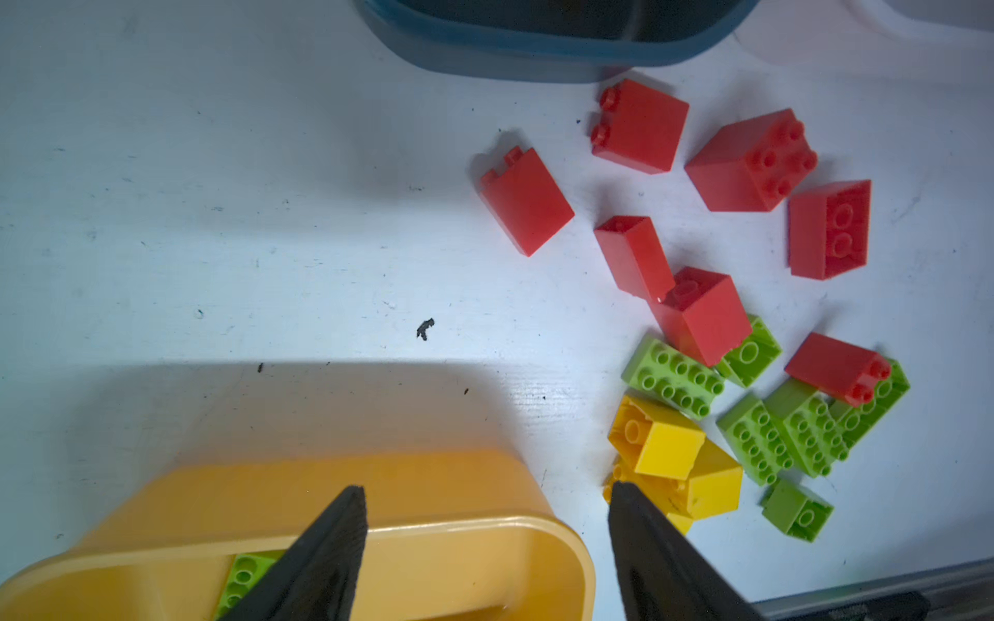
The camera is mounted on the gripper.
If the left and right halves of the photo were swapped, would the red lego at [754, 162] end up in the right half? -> no
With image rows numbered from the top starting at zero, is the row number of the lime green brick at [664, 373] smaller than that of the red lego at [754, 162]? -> no
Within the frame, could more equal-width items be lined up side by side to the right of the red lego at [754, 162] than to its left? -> no
